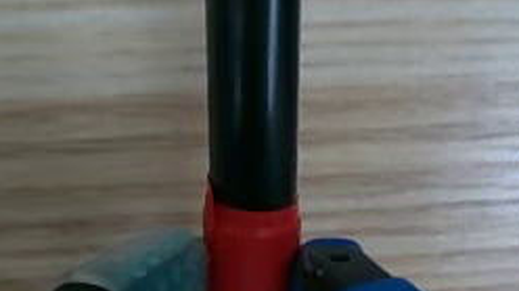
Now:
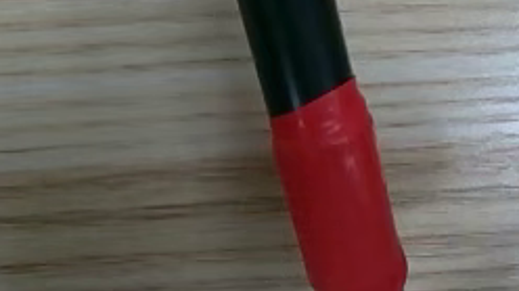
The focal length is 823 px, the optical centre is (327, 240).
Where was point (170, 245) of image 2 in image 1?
[95, 180]
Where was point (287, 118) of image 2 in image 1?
moved
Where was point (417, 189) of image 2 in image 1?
[329, 128]
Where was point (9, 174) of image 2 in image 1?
out of view
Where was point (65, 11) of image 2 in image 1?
out of view
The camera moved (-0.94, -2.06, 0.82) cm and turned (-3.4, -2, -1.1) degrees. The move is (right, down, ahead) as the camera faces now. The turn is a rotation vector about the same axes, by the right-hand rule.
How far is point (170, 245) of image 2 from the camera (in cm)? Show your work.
Same point in image 1: (95, 180)
Lens distortion: small
Corrected for the turn = (95, 180) rotated by (3.4, 2, 1.1) degrees = (126, 127)
Shift in y = 127 - 245 = -118 px
Pixels from centre = 127 - 240 = -113 px
Depth = (focal length · move down - pixels from centre · move ahead) / shift = (823 · (-2.06) - (-113) · 0.82) / (-118) = (-1695.38 - (-92.66)) / (-118) = -1602.72 / (-118) = 13.6 cm
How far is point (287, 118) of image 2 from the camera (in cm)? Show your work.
Same point in image 1: it moved, so can't triangulate
Estimated depth ≈ 10.0 cm
